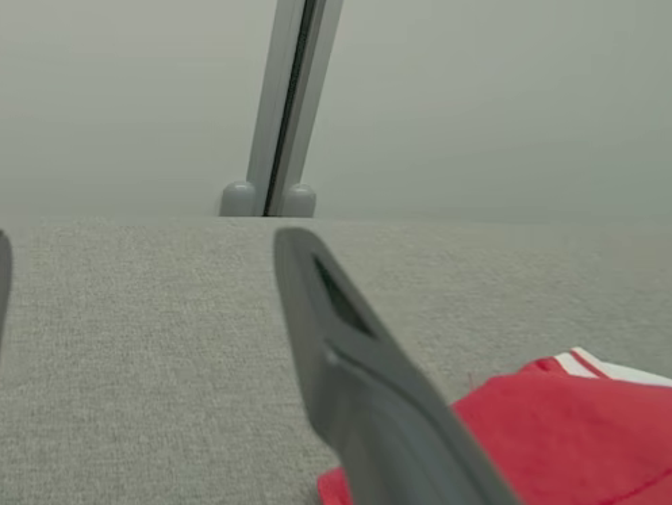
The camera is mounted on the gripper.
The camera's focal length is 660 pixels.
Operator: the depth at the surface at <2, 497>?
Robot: 21.7 cm.
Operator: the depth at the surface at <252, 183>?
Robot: 80.6 cm.
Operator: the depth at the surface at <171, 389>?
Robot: 28.2 cm.
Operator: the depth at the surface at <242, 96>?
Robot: 73.6 cm.
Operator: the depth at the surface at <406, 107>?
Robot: 80.9 cm.
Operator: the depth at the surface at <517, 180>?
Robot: 92.0 cm.
